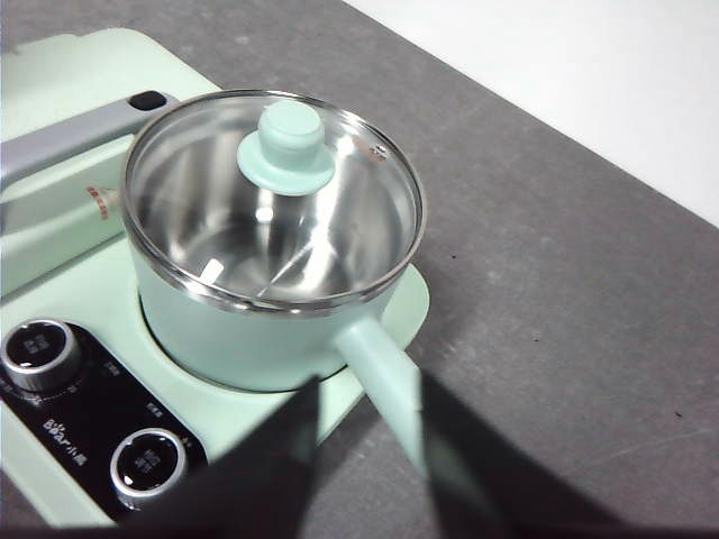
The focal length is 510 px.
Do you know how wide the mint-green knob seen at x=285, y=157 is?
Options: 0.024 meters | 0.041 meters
0.041 meters

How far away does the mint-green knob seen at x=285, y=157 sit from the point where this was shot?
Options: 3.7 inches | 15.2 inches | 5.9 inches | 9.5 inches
9.5 inches

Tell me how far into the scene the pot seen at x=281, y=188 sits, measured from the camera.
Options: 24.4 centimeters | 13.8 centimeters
24.4 centimeters

